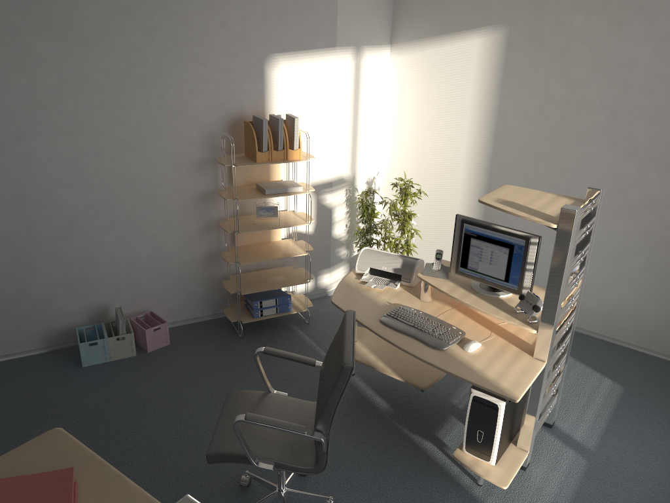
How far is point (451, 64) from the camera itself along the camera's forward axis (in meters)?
4.82

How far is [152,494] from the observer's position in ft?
10.1

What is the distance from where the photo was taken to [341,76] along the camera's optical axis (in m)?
4.65

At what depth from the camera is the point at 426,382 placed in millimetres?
3602

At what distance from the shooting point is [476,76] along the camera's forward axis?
472 cm

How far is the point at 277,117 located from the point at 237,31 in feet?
2.17

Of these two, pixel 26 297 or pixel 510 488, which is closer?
pixel 510 488

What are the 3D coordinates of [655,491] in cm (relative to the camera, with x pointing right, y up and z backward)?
(177, -132, -320)

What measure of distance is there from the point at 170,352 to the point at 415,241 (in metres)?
2.48

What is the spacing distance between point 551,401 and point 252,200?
2.63 metres

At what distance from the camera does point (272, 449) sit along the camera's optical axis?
266 centimetres

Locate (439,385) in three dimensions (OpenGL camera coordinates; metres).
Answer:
(0.73, -0.94, -4.06)

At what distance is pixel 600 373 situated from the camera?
4250mm

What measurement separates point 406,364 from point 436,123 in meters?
2.29

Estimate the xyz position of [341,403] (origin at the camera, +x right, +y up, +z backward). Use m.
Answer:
(0.04, -1.00, -3.84)

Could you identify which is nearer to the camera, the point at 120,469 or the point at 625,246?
the point at 120,469

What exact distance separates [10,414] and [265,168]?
2409 mm

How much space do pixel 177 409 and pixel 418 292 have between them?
1.72 meters

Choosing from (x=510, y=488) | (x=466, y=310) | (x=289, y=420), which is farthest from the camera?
(x=466, y=310)

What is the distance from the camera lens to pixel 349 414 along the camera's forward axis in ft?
12.2

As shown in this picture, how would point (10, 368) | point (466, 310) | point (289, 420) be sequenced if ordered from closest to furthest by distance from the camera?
point (289, 420)
point (466, 310)
point (10, 368)

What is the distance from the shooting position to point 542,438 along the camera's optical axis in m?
3.58

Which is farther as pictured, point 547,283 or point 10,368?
point 10,368
